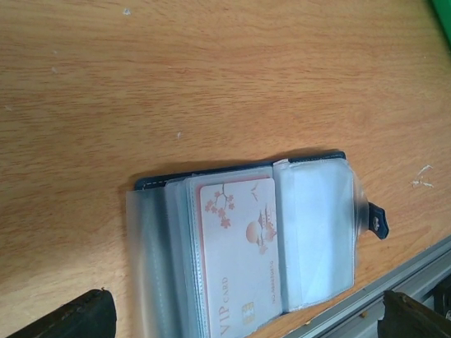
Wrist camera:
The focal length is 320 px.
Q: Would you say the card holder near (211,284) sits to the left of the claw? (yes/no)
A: yes
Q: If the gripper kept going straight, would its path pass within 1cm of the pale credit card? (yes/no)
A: no
